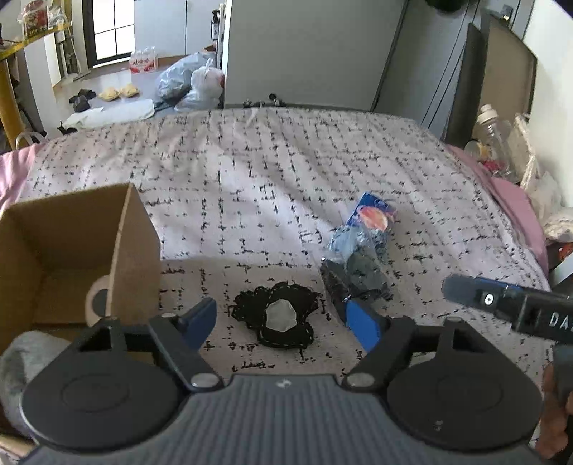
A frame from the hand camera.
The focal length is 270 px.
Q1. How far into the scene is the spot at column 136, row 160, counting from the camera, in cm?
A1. 35.0 cm

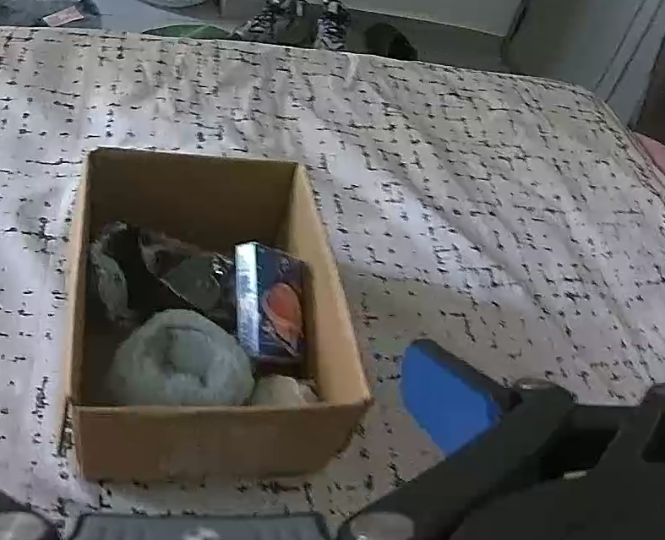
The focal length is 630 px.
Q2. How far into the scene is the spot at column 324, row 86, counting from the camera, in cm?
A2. 70.0 cm

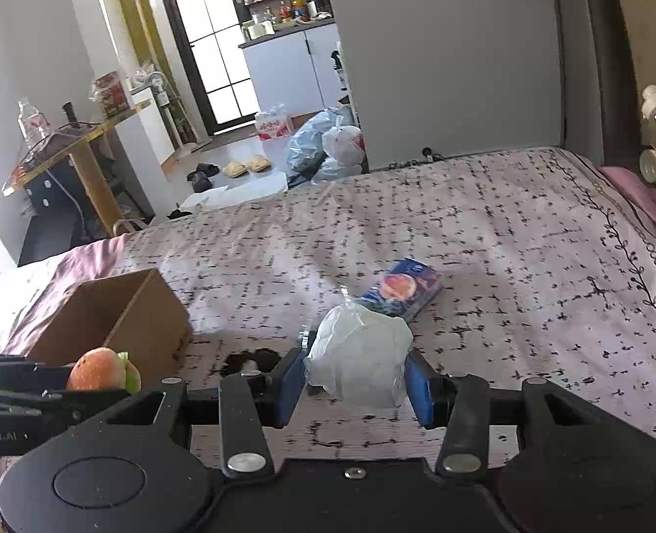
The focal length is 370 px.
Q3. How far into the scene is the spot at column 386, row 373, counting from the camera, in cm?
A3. 12.7 cm

